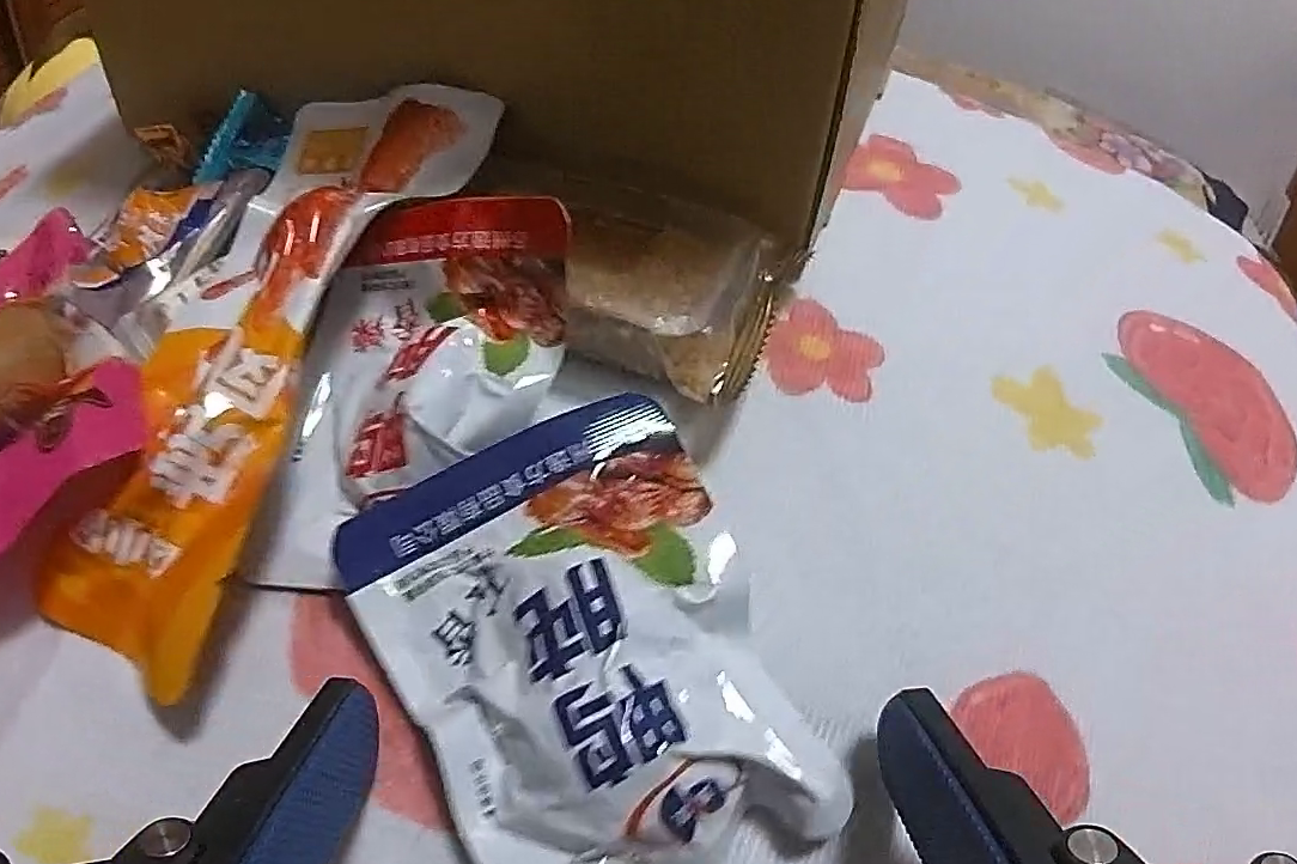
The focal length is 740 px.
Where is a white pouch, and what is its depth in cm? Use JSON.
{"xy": [550, 602], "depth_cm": 11.8}
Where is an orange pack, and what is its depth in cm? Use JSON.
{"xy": [139, 569], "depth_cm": 12.5}
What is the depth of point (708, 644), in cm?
12.1
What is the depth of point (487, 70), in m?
0.175
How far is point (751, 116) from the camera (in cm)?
15.9
